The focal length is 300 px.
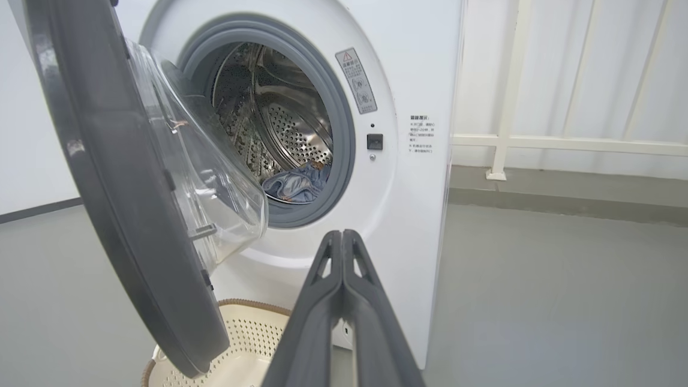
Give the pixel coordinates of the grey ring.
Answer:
(344, 155)

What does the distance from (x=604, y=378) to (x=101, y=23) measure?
805 millimetres

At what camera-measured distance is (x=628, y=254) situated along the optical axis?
0.80 m

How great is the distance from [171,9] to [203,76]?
9.9 cm

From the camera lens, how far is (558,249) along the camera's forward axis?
84.3 centimetres

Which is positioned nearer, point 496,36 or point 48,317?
point 48,317

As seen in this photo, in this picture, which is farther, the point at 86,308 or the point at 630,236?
the point at 630,236

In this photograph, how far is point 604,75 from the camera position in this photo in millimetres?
881

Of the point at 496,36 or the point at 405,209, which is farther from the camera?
the point at 496,36

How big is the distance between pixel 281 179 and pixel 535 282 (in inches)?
26.03

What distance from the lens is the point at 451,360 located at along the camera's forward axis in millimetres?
563

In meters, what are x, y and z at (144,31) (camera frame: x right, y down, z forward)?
(-0.287, -0.234, 0.401)

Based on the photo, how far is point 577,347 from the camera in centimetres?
56.9

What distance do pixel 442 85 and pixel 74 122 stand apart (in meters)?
0.30

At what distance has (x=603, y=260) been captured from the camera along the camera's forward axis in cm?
78.6

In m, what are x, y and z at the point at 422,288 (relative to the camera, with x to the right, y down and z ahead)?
(0.114, 0.139, 0.437)

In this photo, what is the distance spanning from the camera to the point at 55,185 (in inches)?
50.78

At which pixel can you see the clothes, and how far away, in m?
[297, 182], 0.597 m

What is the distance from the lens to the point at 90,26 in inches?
5.63
